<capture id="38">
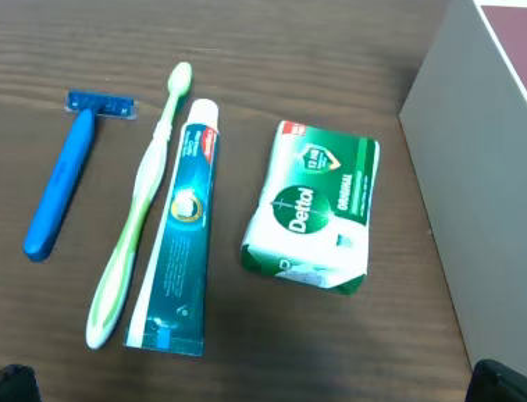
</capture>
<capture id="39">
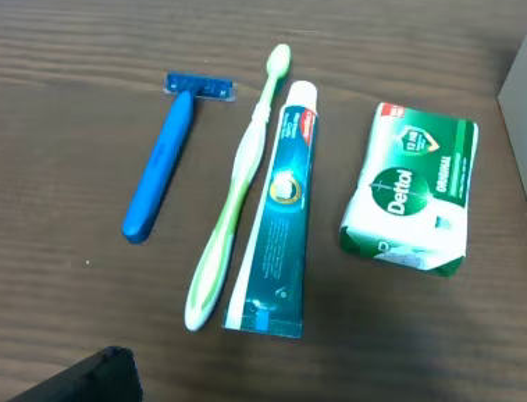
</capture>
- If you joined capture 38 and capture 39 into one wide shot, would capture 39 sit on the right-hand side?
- no
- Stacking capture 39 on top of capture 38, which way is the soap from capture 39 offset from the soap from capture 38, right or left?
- right
